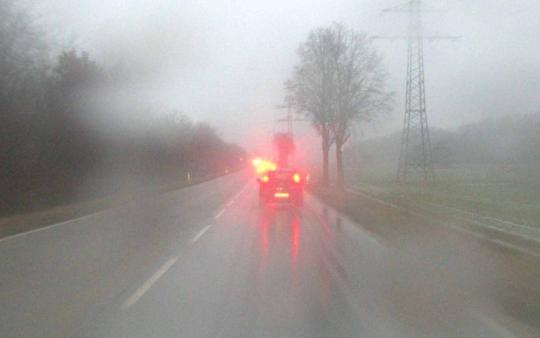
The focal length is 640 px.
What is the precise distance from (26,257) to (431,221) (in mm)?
9237

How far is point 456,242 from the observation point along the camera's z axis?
12546 millimetres

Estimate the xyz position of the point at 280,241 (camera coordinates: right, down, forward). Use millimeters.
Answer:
(377, 2448, 22944)

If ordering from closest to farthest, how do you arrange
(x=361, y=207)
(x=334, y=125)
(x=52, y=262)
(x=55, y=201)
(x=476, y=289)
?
(x=476, y=289) → (x=52, y=262) → (x=361, y=207) → (x=55, y=201) → (x=334, y=125)

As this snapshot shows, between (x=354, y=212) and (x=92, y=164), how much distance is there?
20.8 m

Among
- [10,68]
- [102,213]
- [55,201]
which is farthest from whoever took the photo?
[55,201]

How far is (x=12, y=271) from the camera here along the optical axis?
9.40 m

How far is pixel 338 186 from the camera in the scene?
143ft

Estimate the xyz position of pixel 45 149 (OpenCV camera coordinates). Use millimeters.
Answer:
(-9770, -825, 28205)

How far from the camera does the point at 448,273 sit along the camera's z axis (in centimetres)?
973

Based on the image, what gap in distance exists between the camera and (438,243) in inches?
509

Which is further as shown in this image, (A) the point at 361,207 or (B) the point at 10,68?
(B) the point at 10,68

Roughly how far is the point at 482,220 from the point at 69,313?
33866 millimetres

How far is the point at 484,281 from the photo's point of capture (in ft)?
28.7

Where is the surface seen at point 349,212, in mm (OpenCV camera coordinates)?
(2770, 1416, 22259)

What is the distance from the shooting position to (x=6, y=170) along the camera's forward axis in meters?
25.4

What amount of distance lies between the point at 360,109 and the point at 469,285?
1417 inches

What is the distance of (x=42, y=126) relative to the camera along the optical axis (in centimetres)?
2831

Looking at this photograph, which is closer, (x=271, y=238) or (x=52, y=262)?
(x=52, y=262)

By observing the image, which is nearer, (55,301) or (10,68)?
(55,301)

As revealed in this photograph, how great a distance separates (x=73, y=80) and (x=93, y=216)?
14126 millimetres

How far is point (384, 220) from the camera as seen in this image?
680 inches

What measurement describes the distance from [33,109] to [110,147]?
56.3ft
